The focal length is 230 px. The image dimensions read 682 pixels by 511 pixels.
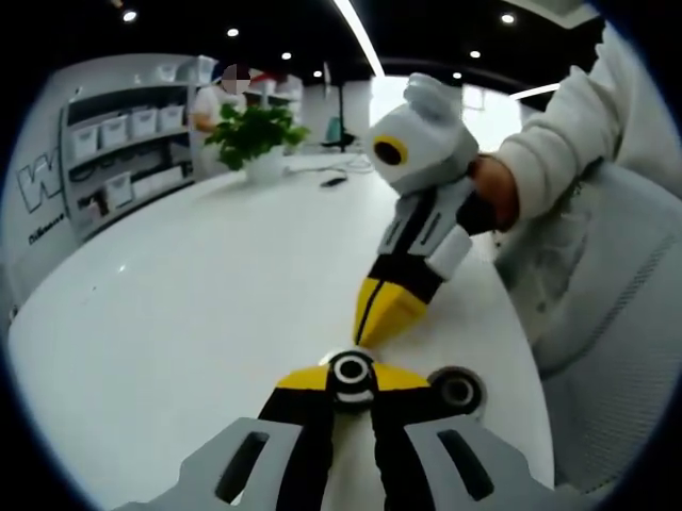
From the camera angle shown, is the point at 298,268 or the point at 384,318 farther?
the point at 298,268

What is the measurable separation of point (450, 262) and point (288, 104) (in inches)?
183.96

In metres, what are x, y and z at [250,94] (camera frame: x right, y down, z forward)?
(-1.416, -2.453, 2.436)

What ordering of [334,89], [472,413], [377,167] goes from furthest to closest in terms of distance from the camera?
[334,89]
[377,167]
[472,413]

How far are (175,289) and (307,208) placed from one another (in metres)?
0.293

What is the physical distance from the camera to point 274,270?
248 millimetres

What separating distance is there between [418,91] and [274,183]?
668mm

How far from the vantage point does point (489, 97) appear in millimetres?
3454

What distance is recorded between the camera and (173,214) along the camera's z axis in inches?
19.89

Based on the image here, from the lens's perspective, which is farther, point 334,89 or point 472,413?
point 334,89

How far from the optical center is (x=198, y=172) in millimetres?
1720

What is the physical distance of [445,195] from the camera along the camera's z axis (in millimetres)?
143

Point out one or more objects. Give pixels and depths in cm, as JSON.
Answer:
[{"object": "wheel", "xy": [352, 371], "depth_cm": 12.4}]

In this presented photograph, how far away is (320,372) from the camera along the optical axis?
0.101 m

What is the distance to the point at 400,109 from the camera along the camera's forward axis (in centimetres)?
12.8

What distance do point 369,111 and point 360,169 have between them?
4687mm

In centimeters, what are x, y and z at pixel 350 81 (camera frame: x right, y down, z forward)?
(5.6, -423.8, 411.3)

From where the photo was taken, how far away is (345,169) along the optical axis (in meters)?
0.877
